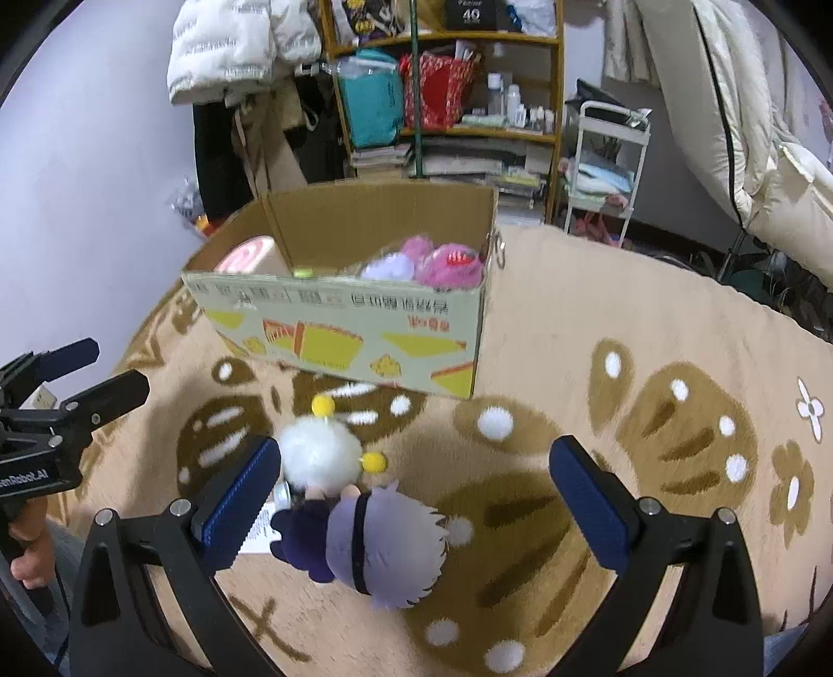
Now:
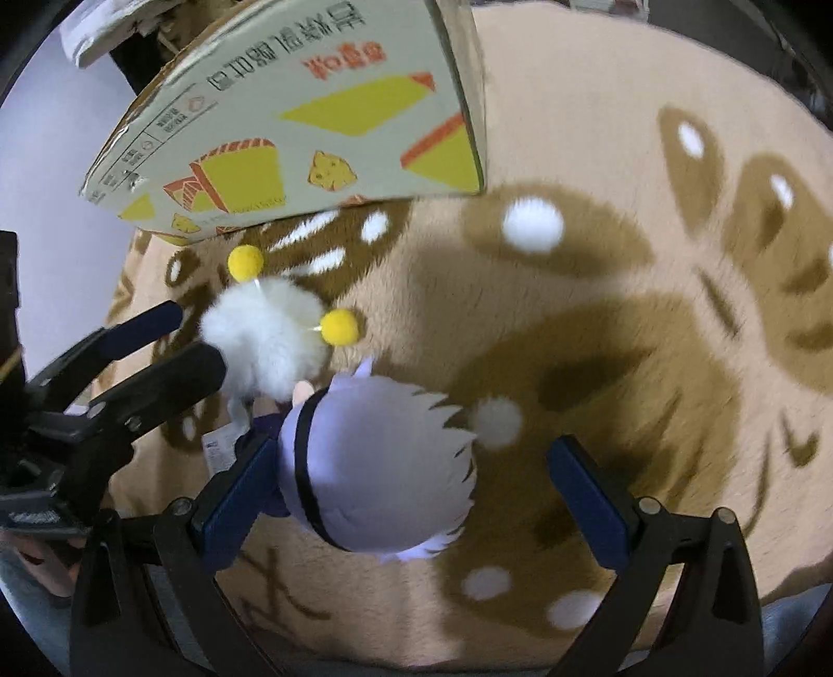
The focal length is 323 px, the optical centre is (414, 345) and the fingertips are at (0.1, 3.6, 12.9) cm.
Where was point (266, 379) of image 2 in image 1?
[322, 479]
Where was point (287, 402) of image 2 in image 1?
[335, 496]
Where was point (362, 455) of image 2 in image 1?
[394, 527]
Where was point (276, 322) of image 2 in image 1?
[340, 449]
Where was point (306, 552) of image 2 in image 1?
[308, 603]
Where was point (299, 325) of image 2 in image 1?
[351, 455]
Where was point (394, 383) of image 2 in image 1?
[407, 497]
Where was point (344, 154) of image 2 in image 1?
[401, 361]
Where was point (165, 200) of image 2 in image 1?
[256, 325]
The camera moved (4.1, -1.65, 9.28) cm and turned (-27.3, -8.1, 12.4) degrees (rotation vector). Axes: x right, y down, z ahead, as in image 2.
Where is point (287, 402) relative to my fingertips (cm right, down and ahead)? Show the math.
Same point in image 1: (335, 496)
Lens distortion: large, but it has little effect on this depth
Without the rotation = (335, 496) rotated by (27.3, 8.1, -12.4) degrees = (402, 339)
Parallax in x = 402 - 287 = 115 px
Pixels from centre = 402 - 414 = -12 px
Depth = (focal length * move right - pixels from centre * move ahead) / parallax = (323 * 4.1 - (-12) * 9.28) / 115 = (1324.3 - (-111.36)) / 115 = 1435.66 / 115 = 12.5 cm
Right of the camera: about -5.3 cm
Down from the camera: about 2.3 cm
Offset = (right, down, depth) - fingertips = (-5.3, 2.3, 12.5) - (0.1, 3.6, 12.9) = (-5.4, -1.3, -0.4) cm
Between the fingers? no
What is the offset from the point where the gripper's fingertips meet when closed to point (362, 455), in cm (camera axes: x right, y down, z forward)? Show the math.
Same point in image 1: (394, 527)
Lens distortion: too large to triangulate
Depth by eye: about 9.2 cm
Right of the camera: about -1.6 cm
Down from the camera: about 3.3 cm
Offset = (right, down, depth) - fingertips = (-1.6, 3.3, 9.2) - (0.1, 3.6, 12.9) = (-1.7, -0.3, -3.7) cm
Between the fingers? maybe
